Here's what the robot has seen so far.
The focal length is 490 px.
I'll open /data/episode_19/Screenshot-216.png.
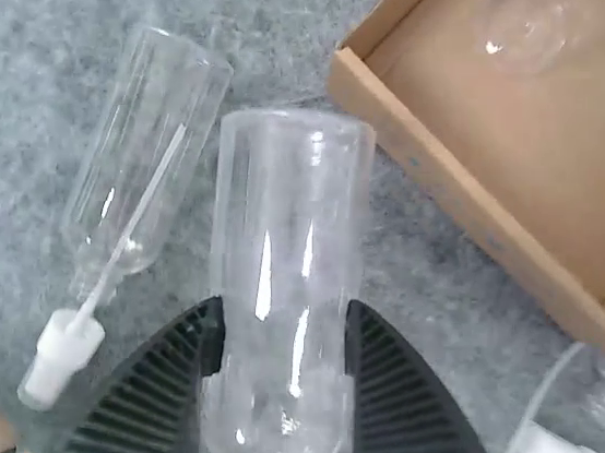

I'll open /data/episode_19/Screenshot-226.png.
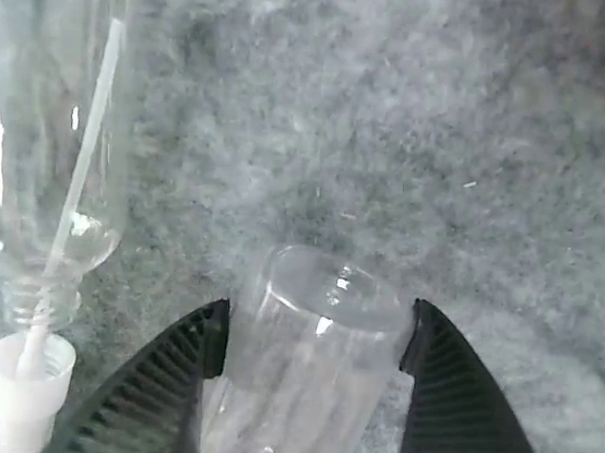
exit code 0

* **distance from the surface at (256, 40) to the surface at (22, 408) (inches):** 5.1
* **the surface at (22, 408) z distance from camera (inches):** 5.8
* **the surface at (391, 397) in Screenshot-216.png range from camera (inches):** 3.8
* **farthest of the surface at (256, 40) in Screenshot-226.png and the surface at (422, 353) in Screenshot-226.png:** surface at (256, 40) in Screenshot-226.png
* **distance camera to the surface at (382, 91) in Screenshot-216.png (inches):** 6.9
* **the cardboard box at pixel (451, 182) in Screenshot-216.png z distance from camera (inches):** 7.2
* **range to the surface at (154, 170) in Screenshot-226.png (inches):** 5.7
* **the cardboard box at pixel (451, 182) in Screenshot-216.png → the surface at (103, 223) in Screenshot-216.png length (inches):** 6.2
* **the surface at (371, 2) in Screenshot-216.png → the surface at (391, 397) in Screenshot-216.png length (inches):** 7.8
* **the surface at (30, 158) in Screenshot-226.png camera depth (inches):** 5.9
